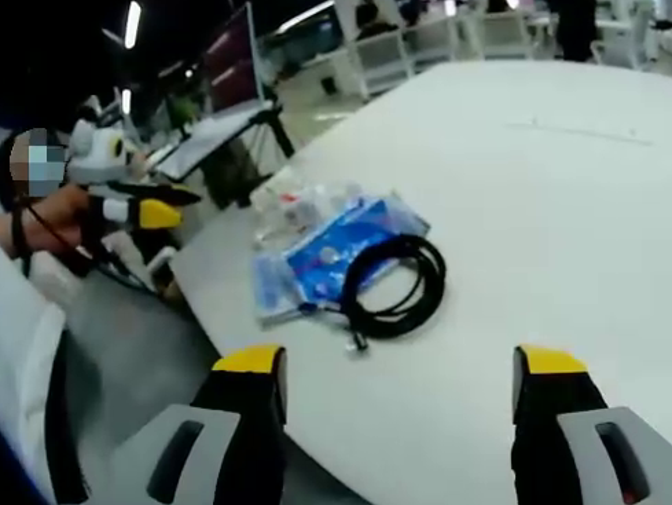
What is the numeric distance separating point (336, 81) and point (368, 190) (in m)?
4.039

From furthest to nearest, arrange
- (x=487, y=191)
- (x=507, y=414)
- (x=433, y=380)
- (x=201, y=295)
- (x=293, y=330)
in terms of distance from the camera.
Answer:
(x=201, y=295) → (x=487, y=191) → (x=293, y=330) → (x=433, y=380) → (x=507, y=414)

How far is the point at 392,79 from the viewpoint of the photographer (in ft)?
7.141

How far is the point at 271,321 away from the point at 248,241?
0.618 ft

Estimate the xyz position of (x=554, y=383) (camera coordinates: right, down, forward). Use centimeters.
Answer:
(6.3, 4.3, 6.3)

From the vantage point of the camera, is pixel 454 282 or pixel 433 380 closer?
pixel 433 380

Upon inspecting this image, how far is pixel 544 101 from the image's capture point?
1.423 feet

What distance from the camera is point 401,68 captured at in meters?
2.121

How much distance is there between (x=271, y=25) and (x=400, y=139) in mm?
4412

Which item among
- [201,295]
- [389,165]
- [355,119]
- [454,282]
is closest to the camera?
[454,282]

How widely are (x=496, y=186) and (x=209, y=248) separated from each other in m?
0.483

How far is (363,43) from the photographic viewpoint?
77.23 inches

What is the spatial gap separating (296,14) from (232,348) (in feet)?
15.195

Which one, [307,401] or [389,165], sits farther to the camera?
[389,165]

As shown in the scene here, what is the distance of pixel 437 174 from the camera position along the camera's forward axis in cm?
39.2

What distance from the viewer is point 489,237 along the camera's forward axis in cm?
27.4

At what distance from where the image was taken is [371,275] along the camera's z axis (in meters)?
0.294

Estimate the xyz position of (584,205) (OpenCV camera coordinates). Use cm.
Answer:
(27.7, -4.6, 23.6)

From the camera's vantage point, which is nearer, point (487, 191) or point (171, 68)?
point (487, 191)

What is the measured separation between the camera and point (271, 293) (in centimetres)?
33.0

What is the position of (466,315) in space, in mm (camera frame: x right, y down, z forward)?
(109, 57, 228)

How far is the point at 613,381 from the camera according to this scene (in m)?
0.123

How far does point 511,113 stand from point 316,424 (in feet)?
1.945
